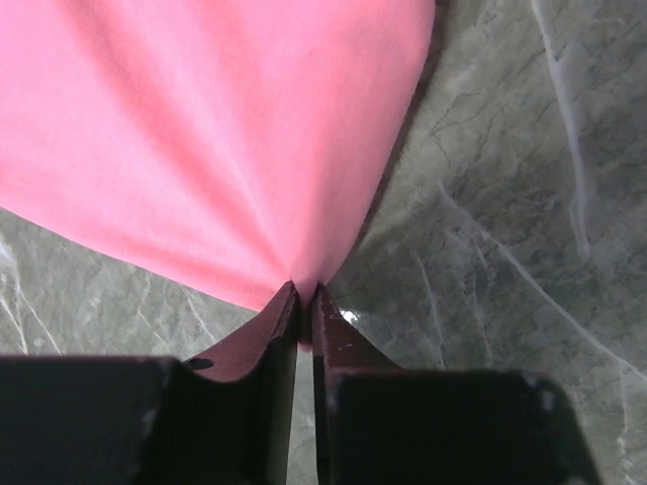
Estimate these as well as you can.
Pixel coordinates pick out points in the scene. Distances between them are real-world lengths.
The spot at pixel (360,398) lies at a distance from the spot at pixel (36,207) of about 20 centimeters.
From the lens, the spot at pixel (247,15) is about 12 centimeters away.
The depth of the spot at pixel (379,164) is 13 centimeters.
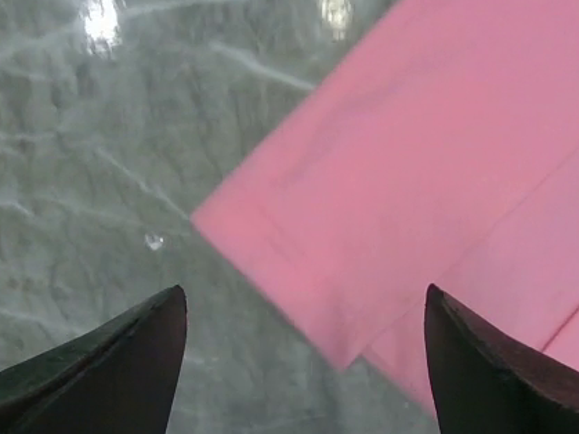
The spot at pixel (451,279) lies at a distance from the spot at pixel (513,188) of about 5 centimeters.
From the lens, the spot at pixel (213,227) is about 23 centimeters away.
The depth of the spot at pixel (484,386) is 9 centimeters.
